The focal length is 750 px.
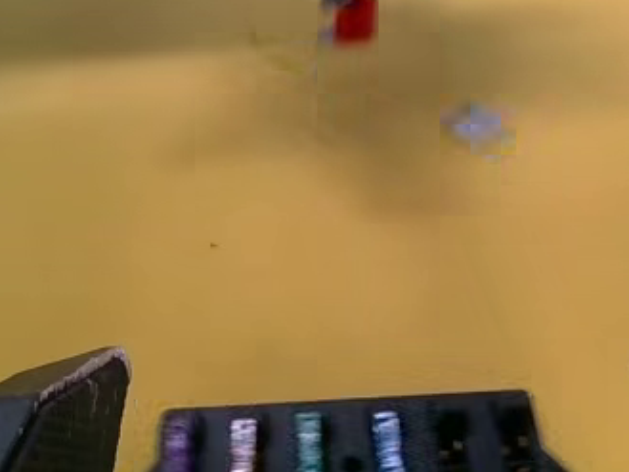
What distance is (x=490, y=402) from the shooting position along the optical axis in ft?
0.608

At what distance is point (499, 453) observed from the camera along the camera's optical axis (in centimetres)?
17.8

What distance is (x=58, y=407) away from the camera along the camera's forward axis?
77 mm

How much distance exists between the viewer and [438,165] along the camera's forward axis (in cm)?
26.3

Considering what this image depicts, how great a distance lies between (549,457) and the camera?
181mm

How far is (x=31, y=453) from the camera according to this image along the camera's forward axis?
69 millimetres

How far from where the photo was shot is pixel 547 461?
0.177 metres

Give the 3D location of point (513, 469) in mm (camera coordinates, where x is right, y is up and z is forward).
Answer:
(48, -56, 176)

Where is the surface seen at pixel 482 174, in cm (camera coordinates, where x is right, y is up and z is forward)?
(5.8, 2.1, 26.1)

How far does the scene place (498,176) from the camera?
0.260 metres

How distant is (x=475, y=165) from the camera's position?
0.863ft

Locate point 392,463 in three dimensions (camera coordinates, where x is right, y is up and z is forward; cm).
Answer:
(1.8, -5.4, 17.4)
